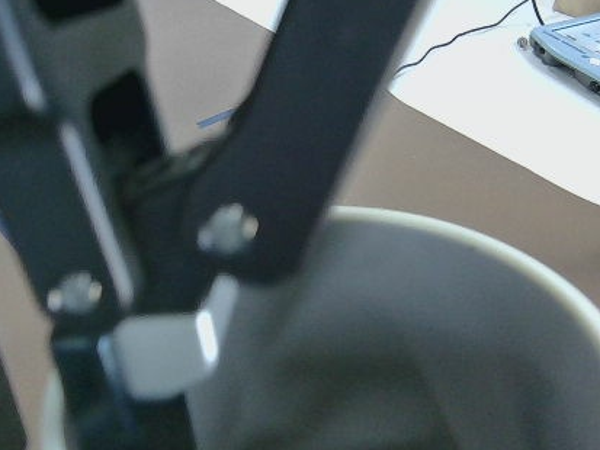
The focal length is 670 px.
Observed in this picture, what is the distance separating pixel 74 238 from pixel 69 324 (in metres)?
0.013

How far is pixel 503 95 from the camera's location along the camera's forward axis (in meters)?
0.940

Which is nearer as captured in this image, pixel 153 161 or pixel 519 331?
pixel 153 161

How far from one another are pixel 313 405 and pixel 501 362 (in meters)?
0.048

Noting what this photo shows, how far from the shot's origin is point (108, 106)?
0.092 metres

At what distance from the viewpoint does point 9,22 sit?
69 mm

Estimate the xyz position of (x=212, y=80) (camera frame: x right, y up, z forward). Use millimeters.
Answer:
(-94, 156, 713)

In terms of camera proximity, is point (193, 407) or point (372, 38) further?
point (193, 407)

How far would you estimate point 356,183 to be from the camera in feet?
1.959

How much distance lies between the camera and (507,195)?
59.9 cm

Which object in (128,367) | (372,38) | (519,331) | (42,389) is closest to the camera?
(372,38)

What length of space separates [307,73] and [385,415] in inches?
4.34

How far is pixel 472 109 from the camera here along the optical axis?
2.966 feet

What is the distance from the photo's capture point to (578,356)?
11.9 centimetres

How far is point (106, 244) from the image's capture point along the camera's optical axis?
0.268 ft

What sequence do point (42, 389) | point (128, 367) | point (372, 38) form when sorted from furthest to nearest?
point (42, 389), point (128, 367), point (372, 38)

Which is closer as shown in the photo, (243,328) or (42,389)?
(243,328)

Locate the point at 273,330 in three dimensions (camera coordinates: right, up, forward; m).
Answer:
(-0.006, -0.024, 0.153)

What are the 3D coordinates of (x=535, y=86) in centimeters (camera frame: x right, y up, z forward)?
(33.1, 19.6, 96.4)

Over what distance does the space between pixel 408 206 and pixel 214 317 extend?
0.499 meters

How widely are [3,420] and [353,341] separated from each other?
76 mm

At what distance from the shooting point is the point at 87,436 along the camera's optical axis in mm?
96

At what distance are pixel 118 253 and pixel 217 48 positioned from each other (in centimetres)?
72.1
